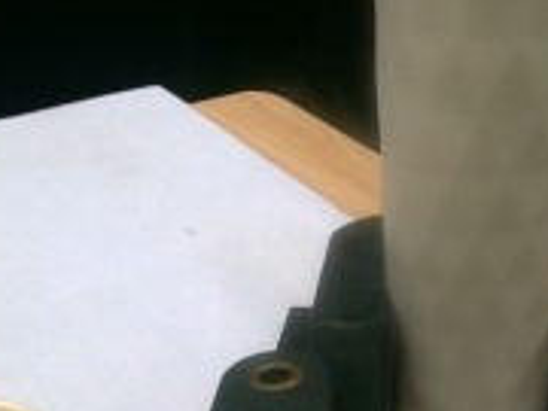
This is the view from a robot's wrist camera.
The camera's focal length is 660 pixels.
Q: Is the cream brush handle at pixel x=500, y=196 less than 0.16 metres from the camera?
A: yes
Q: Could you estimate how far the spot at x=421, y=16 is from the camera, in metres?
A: ~0.062 metres
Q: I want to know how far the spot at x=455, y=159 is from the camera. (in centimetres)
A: ~6.6 centimetres
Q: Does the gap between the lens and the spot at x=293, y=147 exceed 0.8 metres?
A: no
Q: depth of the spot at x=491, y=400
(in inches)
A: ~3.1 inches
